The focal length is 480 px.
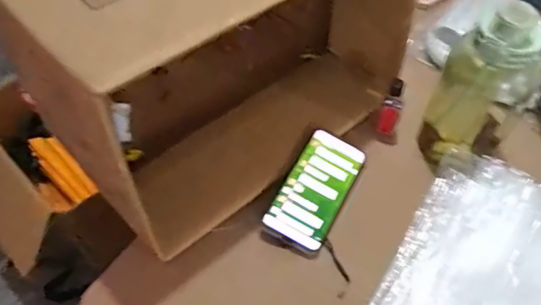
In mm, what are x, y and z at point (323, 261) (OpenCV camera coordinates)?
(63, 127, 554)

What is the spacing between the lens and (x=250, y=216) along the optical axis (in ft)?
1.964

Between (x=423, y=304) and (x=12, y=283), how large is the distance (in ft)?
3.813

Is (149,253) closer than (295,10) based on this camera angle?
Yes

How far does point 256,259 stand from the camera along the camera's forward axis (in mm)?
557

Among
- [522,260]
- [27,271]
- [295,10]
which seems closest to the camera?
[522,260]

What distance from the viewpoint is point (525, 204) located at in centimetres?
53.3

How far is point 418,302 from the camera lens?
0.500 m

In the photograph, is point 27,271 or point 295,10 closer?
point 295,10

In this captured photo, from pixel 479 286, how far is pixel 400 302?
0.092 meters

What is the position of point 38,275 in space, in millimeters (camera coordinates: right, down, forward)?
(-595, 323, 1295)

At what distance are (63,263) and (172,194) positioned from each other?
2.841 feet

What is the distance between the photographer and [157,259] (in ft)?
1.792

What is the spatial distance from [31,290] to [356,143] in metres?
1.024

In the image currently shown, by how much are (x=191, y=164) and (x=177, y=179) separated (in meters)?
0.027

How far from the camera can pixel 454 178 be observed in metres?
0.543

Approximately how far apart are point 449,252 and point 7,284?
3.922ft

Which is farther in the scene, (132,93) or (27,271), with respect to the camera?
(27,271)

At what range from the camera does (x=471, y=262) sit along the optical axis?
20.29 inches

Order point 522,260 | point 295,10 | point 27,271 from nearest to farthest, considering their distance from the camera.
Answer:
point 522,260
point 295,10
point 27,271

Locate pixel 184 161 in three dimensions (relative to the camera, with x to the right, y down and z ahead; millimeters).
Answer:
(-104, 13, 614)

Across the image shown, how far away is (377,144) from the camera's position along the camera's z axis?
65.2cm

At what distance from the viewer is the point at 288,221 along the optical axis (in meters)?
0.572
